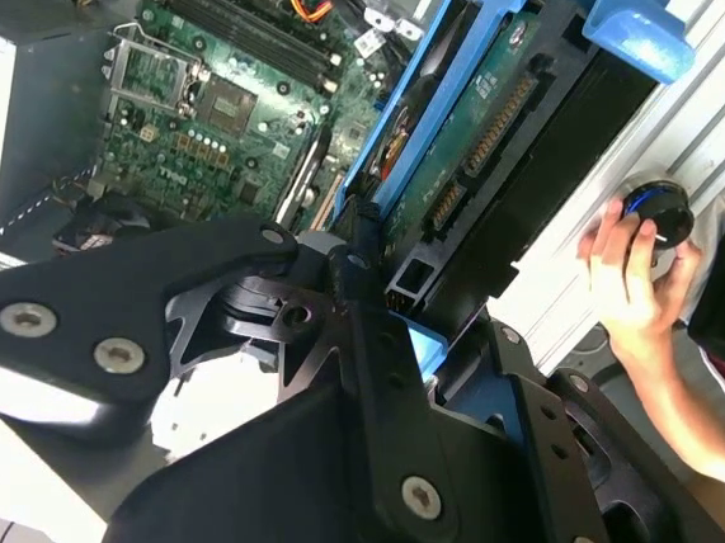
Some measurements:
What depth does the camera see the spot at (107,69) at? 402 millimeters.
how far away is the spot at (569,429) from the camera in this shot 91 millimeters.
Distance of the spot at (591,108) from the lens? 99 millimeters.
Camera-to-spot at (307,128) range? 447 millimeters.
Distance of the spot at (117,58) relative to the spot at (186,105)? 61 millimeters.
Taking depth into account, what's the distance between the spot at (36,161) and the spot at (569,429)? 406 millimeters.
depth from camera for the spot at (117,58) 399 millimeters.
